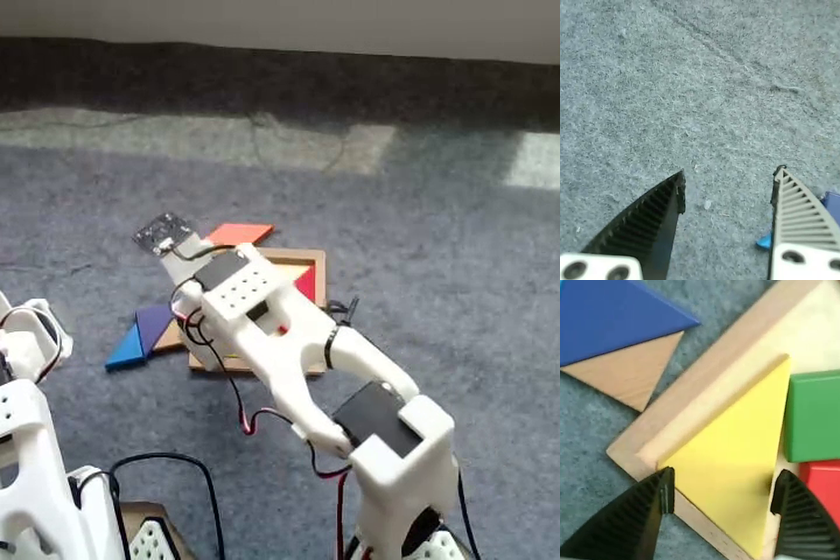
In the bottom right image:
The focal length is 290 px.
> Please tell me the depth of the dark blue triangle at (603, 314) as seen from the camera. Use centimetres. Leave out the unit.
9.9
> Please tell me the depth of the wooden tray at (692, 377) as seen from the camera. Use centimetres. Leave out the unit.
10.7
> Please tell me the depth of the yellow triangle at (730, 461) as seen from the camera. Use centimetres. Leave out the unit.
11.8
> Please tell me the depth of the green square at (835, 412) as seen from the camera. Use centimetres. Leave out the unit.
10.9
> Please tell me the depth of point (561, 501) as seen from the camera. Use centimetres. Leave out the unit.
13.4
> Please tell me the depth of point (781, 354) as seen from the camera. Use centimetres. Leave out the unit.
11.2
